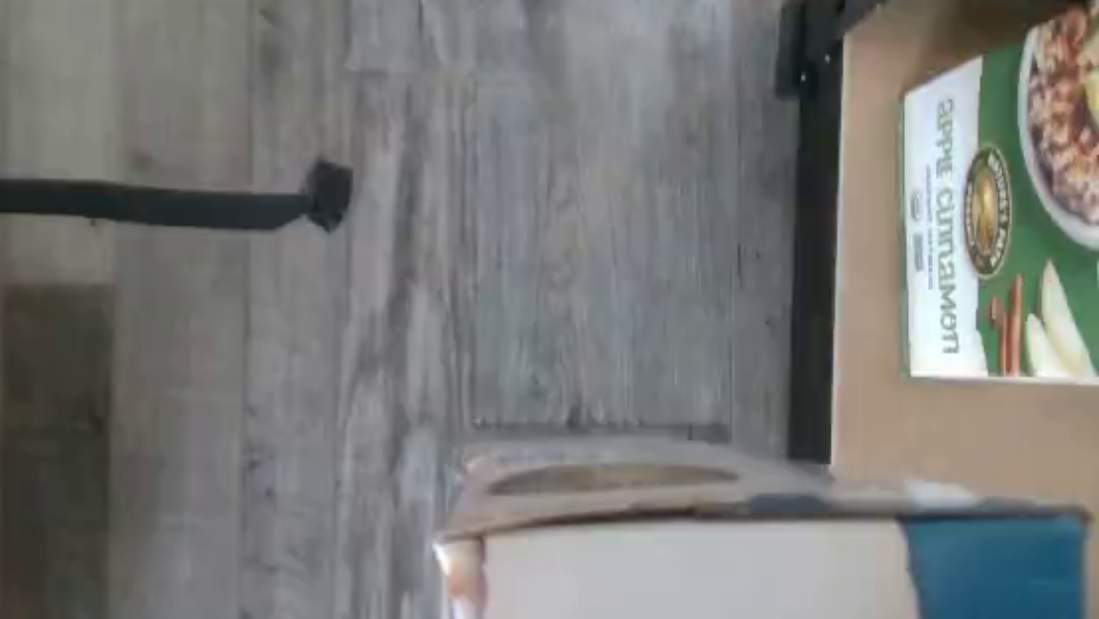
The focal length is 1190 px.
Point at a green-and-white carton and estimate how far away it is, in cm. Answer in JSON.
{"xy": [998, 211], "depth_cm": 44.3}
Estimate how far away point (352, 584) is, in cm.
60.4
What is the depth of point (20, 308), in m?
0.606
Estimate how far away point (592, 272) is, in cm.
61.2
